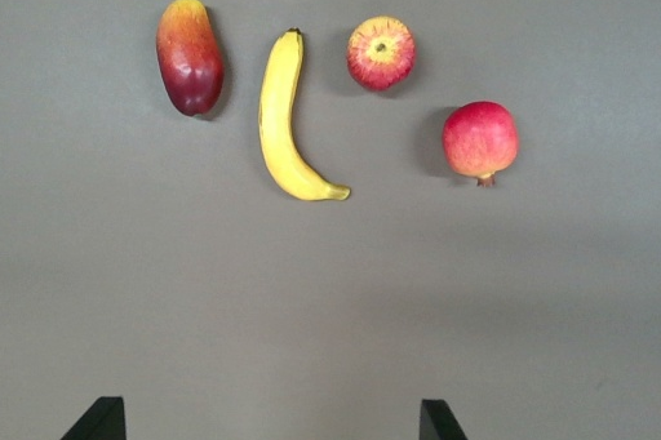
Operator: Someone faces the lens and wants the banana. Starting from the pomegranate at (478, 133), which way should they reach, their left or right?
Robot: right
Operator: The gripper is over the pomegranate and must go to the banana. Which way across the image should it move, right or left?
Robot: left
